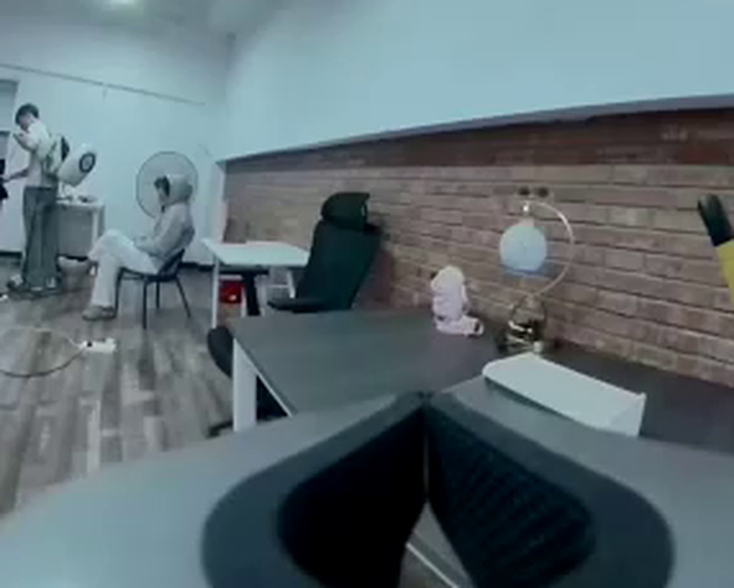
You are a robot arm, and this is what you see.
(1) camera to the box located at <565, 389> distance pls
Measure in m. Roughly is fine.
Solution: 0.60
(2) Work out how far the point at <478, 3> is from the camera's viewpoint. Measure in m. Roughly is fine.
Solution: 1.06
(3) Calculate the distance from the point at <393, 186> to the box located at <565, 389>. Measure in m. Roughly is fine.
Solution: 1.32
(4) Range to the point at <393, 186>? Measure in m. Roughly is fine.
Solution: 1.73
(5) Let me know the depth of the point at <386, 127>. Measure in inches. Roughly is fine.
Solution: 60
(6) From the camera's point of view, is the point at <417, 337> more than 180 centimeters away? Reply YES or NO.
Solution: NO
